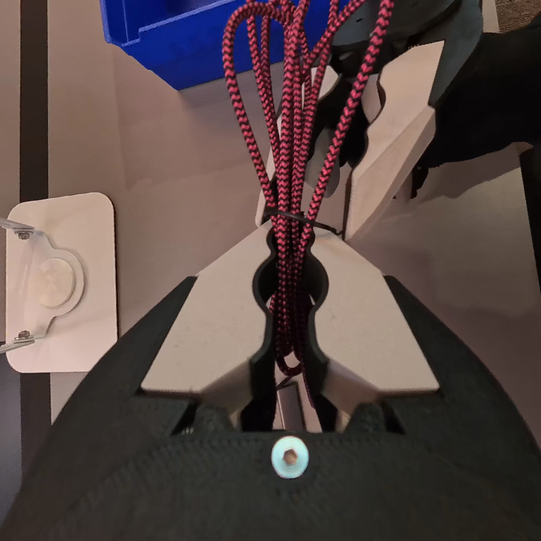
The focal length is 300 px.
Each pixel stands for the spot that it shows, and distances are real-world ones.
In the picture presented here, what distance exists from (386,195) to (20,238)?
466 mm

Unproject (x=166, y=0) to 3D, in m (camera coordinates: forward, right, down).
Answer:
(0.376, -0.134, -0.355)

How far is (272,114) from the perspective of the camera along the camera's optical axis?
11.9 centimetres

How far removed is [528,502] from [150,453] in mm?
61

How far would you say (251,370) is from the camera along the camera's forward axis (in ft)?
0.23

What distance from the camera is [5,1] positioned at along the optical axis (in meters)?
0.45

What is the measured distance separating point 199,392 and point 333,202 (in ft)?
0.96

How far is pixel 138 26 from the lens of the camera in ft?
1.04

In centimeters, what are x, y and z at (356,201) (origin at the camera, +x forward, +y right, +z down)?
(11.4, 3.4, -2.8)

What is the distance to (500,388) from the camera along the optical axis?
62mm

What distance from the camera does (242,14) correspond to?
101mm

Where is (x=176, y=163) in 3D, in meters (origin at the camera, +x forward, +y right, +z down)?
(0.376, -0.116, -0.137)

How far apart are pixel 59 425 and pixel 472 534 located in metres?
0.07

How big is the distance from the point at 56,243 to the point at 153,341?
0.43m

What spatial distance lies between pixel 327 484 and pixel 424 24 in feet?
0.59

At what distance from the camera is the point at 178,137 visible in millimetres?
375

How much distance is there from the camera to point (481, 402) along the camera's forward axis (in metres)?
0.06

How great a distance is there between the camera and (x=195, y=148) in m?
0.37
